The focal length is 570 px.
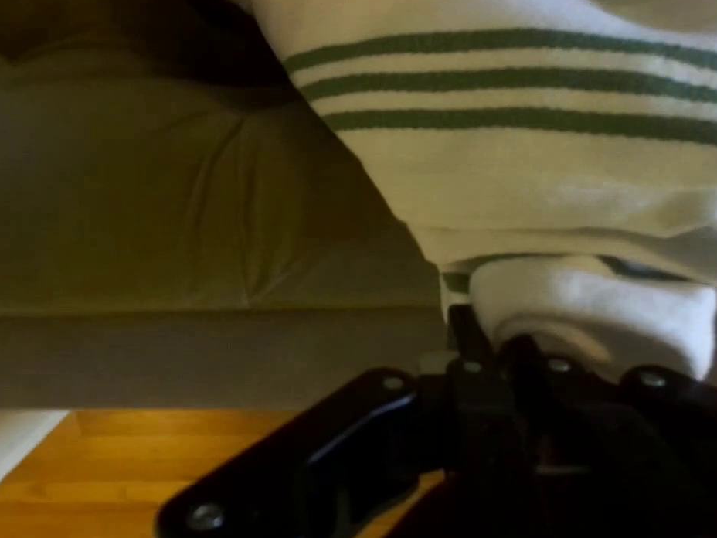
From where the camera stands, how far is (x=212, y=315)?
0.859ft

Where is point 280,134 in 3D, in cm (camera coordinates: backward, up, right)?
(-22.1, 5.2, -3.0)

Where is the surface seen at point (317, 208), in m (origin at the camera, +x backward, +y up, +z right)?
(-0.222, 0.024, -0.016)

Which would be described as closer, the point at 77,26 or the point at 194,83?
the point at 194,83

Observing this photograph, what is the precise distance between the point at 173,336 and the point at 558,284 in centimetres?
18.7

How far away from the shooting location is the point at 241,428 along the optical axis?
1117mm

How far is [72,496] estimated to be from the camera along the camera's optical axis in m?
1.215

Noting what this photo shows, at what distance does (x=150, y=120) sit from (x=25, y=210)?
0.061m

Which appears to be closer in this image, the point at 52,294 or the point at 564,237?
the point at 564,237

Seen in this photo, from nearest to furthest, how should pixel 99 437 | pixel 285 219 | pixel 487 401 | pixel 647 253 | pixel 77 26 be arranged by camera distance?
1. pixel 487 401
2. pixel 647 253
3. pixel 285 219
4. pixel 77 26
5. pixel 99 437

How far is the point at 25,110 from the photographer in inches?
9.07

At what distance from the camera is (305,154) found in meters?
0.219

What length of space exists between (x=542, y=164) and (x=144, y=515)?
130.4cm

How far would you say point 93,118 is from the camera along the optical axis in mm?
226

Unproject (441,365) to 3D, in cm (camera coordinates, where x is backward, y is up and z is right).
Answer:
(-14.0, -2.4, 2.1)

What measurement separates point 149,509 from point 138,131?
118.8 centimetres

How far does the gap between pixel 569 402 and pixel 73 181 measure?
0.202 m

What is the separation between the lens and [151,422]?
1133 mm

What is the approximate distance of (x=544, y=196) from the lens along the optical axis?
14.4 centimetres

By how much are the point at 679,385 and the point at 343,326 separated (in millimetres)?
162

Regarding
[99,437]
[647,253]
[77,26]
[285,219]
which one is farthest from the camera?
[99,437]

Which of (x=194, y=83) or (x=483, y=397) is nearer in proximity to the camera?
(x=483, y=397)

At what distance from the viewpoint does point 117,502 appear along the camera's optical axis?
1.211 meters
